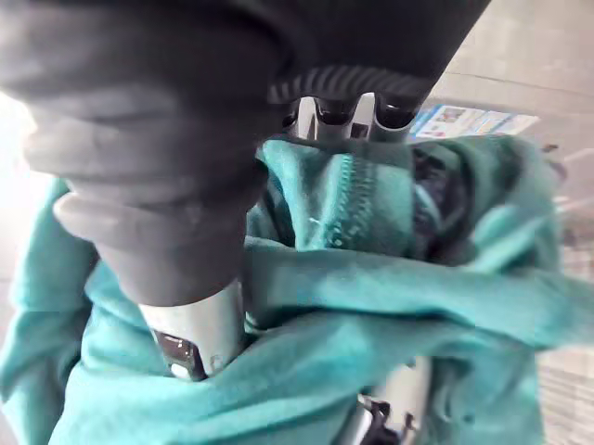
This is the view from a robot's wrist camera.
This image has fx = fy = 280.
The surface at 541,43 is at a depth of 0.326 m.
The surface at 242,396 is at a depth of 0.073 m.
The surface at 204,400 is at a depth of 0.073 m.
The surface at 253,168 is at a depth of 0.061 m.
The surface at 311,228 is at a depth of 0.097 m.
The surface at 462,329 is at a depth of 0.073 m.
